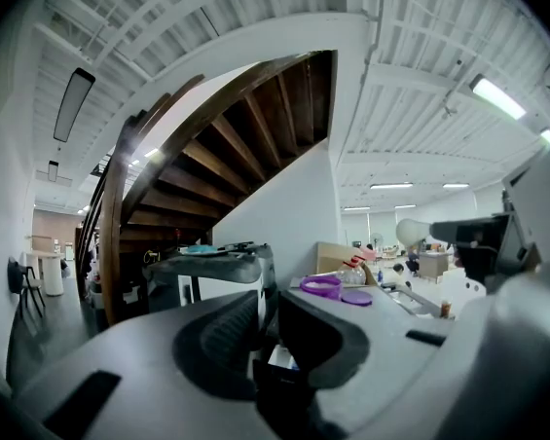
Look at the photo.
Q: Judge whether the point at <350, 178> lies more than 240 cm away from the camera. Format: JSON
A: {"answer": true}
Q: I need to know which of the point at <194, 150> and the point at <185, 201> is farther from the camera. Format: JSON
A: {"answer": "point at <185, 201>"}
Q: Work out how far the point at <332, 93> is from the camera's viewpoint. [cm] Format: JSON
A: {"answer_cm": 106.1}
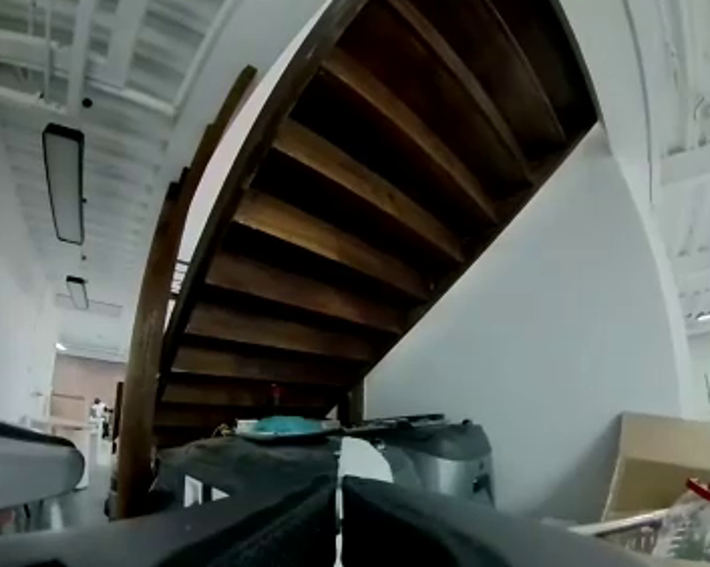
Q: Judge whether the point at <178, 238> lies more than 91 cm away from the camera. Format: JSON
A: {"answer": true}
Q: I need to know which of the point at <163, 381> and the point at <316, 324> is farther from the camera. Format: JSON
A: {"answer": "point at <316, 324>"}
Q: Work out how far the point at <493, 214> is from the camera's viewpoint. [cm] Format: JSON
A: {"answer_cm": 149.4}
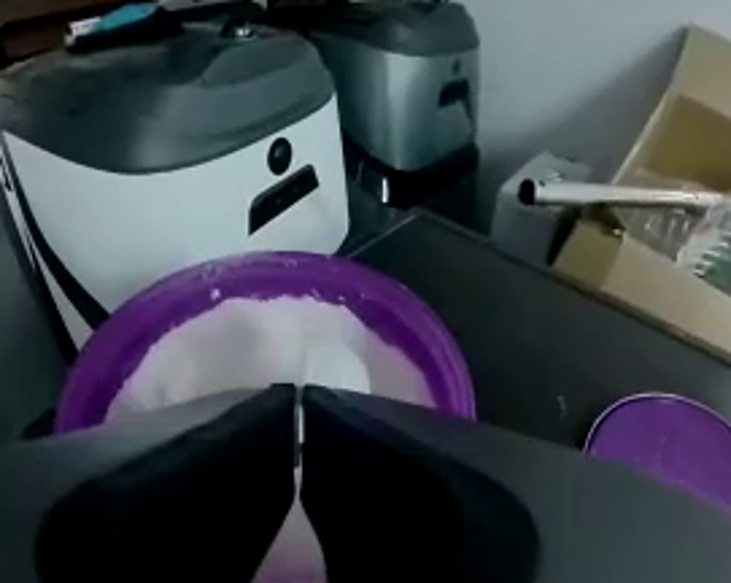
Q: Judge whether the point at <646, 284> lies more than 90 cm away from the camera. Format: JSON
A: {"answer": false}
Q: I need to know which of the point at <530, 195> and the point at <384, 192> is farther from the camera. Format: JSON
A: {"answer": "point at <384, 192>"}
Q: Work out how far the point at <322, 33> is from the camera's viewpoint. [cm] Format: JSON
A: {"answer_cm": 84.3}
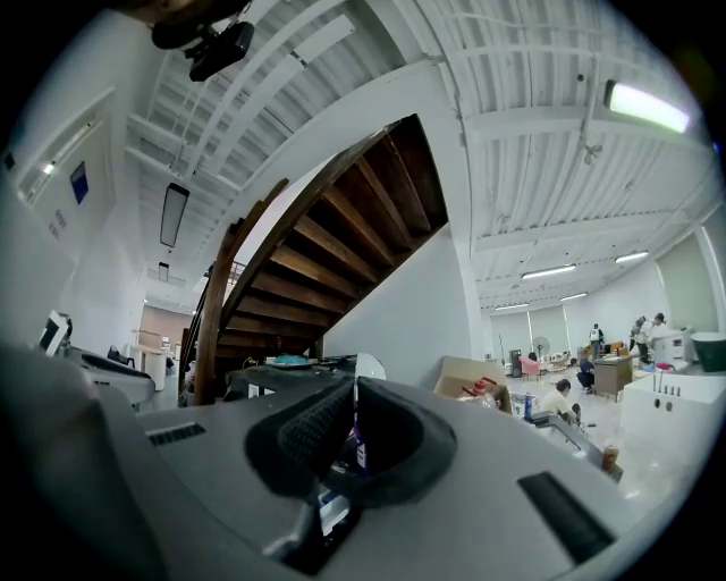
Q: Judge whether the point at <500, 260> lies more than 500 cm away from the camera. Format: JSON
A: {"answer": false}
Q: I need to know which of the point at <373, 333> and the point at <455, 158> is farther from the camera. Format: JSON
A: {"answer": "point at <373, 333>"}
Q: Work out how far the point at <389, 350> is from the camera's viewpoint. [cm] Format: JSON
A: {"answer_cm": 174.6}
